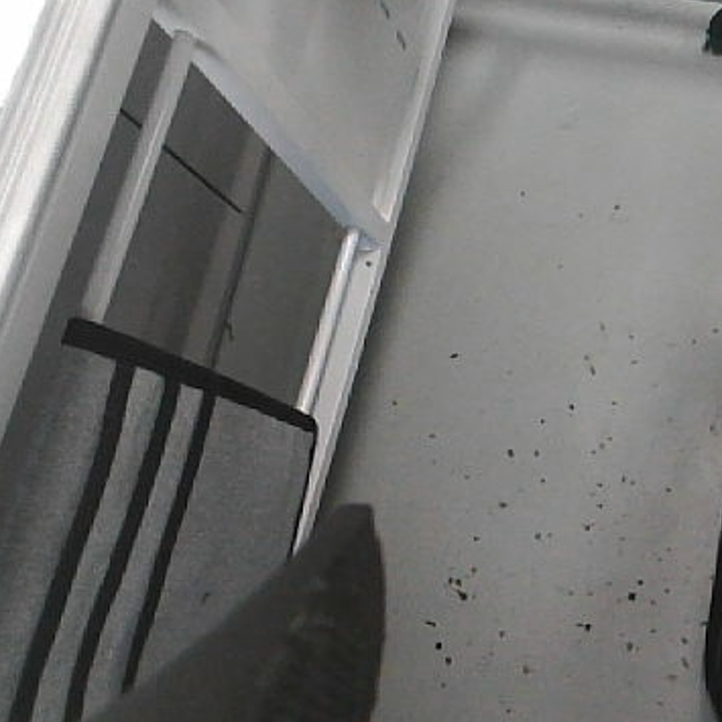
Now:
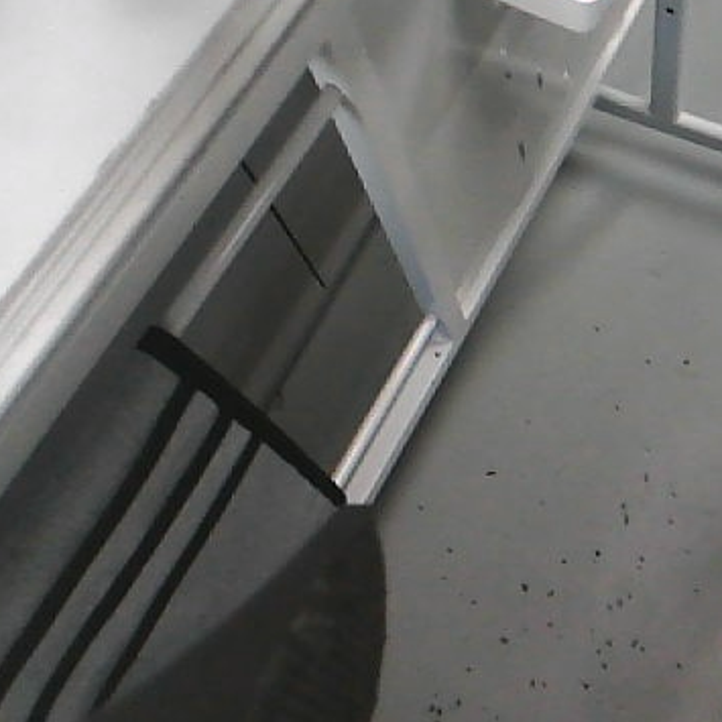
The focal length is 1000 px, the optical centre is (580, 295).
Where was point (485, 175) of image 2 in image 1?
[370, 76]
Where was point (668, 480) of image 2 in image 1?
[623, 324]
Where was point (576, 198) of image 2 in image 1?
[473, 63]
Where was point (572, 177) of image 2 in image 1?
[463, 43]
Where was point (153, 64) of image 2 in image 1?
out of view
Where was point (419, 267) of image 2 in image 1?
[327, 186]
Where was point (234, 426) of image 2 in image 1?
[184, 389]
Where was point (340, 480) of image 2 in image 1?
[306, 403]
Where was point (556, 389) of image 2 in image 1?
[497, 262]
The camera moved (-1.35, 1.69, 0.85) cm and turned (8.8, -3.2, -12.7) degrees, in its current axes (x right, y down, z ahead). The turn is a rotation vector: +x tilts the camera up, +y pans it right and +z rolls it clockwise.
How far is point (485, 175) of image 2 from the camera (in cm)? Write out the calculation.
Match in image 1: (370, 76)
Lens distortion: small
With the camera's turn undone = (370, 76) rotated by (-8.8, 3.2, 12.7) degrees = (466, 200)
Parallax in y = 200 - 175 = 25 px
Pixels from centre = 200 - 295 = -95 px
Depth = (focal length × move down - pixels from centre × move ahead) / parallax = (1000 × 1.69 - (-95) × 0.85) / 25 = (1690 - (-80.75)) / 25 = 1770.75 / 25 = 70.8 cm
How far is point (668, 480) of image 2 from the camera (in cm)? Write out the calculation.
Match in image 1: (623, 324)
Lens distortion: small
With the camera's turn undone = (623, 324) rotated by (-8.8, 3.2, 12.7) degrees = (655, 494)
Parallax in y = 494 - 480 = 14 px
Pixels from centre = 494 - 295 = 199 px
Depth = (focal length × move down - pixels from centre × move ahead) / parallax = (1000 × 1.69 - 199 × 0.85) / 14 = (1690 - 169.15) / 14 = 1520.85 / 14 = 108.6 cm
